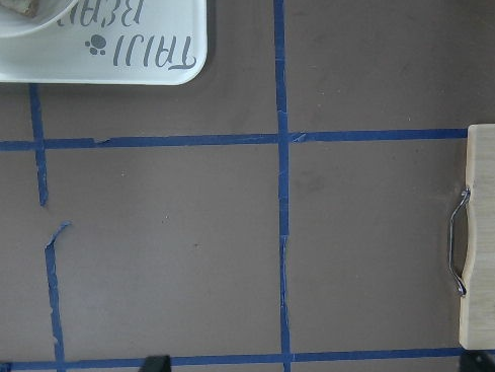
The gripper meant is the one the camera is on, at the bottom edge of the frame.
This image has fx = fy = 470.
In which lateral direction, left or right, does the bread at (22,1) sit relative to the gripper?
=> Left.
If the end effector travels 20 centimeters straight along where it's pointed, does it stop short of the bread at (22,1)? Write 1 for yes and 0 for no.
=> 1
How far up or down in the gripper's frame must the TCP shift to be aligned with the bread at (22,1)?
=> 20.3 centimeters up.
